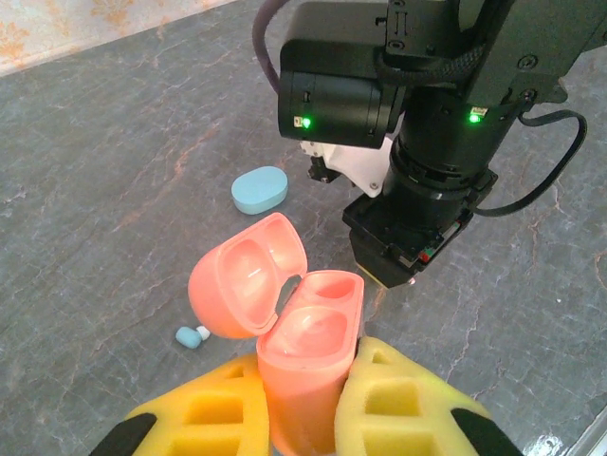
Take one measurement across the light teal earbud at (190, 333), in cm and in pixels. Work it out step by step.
True span ≈ 1.9 cm
Opposite edges: (184, 327), (200, 343)
Apparent span = √((200 - 184)² + (343 - 327)²) = 23 px
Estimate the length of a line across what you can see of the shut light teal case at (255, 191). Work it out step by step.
True span ≈ 6.0 cm
Opposite edges: (233, 201), (288, 179)
Apparent span = √((288 - 233)² + (201 - 179)²) = 59 px
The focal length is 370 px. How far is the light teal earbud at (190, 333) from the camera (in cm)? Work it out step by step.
Depth = focal length · true span / apparent span = 370 · 1.9 / 23 = 30.6 cm
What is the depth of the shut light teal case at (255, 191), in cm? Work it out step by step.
Depth = focal length · true span / apparent span = 370 · 6.0 / 59 = 37.6 cm
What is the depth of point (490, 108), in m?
0.171
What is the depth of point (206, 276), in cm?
7.5
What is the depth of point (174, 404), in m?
0.065
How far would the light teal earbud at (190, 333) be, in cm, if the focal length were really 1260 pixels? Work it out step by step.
Depth = focal length · true span / apparent span = 1260 · 1.9 / 23 = 104.1 cm
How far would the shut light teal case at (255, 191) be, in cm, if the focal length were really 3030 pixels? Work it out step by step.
Depth = focal length · true span / apparent span = 3030 · 6.0 / 59 = 308.1 cm
